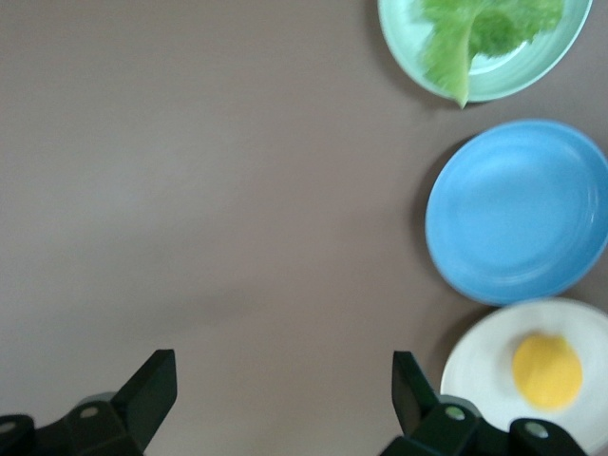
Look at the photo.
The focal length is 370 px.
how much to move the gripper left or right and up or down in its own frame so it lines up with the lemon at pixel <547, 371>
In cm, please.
Shift 27.8cm right and 11.4cm down.

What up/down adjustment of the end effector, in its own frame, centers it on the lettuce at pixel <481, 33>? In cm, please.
The gripper should go 23.9cm up.

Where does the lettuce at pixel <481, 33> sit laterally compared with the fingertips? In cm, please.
About 18.1cm right.

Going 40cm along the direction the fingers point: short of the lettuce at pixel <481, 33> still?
no

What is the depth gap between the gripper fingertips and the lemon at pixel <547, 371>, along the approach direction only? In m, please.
Approx. 0.233m.

